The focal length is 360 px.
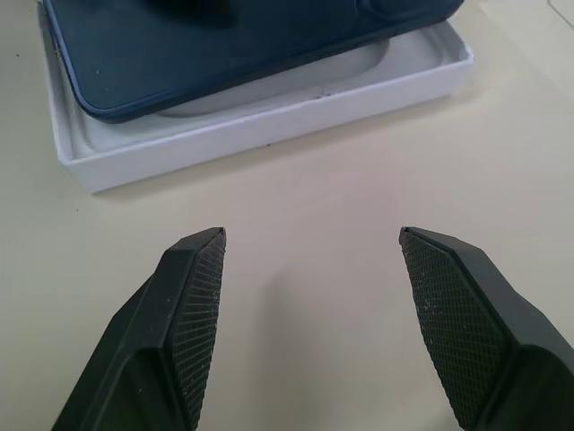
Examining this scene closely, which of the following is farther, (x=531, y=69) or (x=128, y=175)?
(x=531, y=69)

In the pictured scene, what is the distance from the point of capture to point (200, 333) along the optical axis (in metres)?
0.073

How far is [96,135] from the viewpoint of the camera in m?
0.151

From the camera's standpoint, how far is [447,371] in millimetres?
74

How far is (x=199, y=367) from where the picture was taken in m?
0.072

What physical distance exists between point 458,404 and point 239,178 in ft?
0.359

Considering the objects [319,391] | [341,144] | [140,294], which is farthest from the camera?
[341,144]

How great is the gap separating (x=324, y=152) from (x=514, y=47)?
0.137m

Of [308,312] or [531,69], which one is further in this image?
[531,69]

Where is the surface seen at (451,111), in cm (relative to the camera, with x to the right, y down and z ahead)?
(8.3, -5.1, 17.3)

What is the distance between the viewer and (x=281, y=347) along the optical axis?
4.53 inches

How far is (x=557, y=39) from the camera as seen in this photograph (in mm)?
203

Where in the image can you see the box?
(270, 108)

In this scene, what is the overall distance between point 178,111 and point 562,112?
0.191 m

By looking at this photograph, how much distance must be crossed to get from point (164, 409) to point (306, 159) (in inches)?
4.53

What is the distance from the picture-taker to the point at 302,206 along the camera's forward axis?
0.473 ft

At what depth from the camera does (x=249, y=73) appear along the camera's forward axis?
0.468ft

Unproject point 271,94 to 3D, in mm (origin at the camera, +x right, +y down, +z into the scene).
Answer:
(-5, -57, 167)
